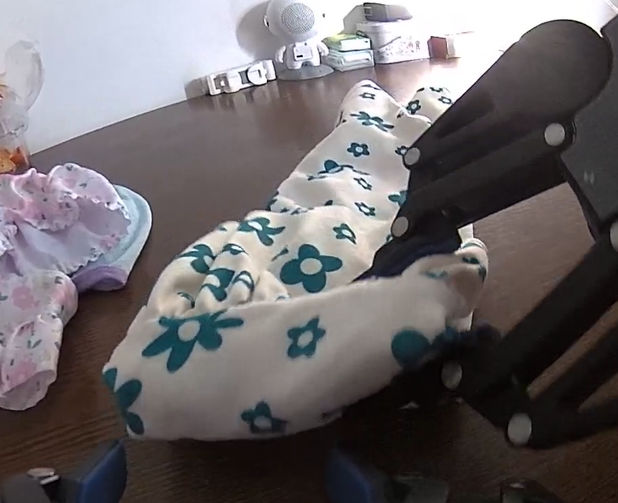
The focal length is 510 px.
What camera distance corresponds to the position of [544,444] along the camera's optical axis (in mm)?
114

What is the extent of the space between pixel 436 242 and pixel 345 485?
0.273ft

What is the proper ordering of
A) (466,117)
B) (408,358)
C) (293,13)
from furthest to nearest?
(293,13) → (466,117) → (408,358)

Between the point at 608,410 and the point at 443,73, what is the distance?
63.1 cm

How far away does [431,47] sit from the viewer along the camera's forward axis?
74.2 cm

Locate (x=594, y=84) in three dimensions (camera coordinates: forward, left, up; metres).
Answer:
(0.126, -0.085, 0.052)

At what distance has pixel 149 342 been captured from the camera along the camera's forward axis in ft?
0.543

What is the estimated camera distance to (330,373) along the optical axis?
0.467 feet

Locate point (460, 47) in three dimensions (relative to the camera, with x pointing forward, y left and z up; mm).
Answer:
(727, -245, 325)

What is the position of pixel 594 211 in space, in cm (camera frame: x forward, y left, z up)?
(12.0, -7.7, 1.3)

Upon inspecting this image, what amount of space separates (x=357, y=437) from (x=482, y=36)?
30.35 inches

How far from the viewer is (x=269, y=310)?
157mm

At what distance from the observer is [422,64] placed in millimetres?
714

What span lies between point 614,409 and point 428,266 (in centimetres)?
7.2

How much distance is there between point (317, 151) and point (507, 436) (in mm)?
288

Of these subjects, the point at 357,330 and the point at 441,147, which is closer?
the point at 357,330

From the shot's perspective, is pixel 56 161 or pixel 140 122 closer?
pixel 56 161

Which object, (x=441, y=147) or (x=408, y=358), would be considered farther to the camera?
(x=441, y=147)

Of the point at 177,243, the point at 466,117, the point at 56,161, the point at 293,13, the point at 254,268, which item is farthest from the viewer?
the point at 293,13

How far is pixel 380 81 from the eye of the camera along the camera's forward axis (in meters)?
0.644

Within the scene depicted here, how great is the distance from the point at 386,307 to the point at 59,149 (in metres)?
0.643

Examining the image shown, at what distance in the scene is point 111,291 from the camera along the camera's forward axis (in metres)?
0.302

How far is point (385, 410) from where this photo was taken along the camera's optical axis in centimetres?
19.7
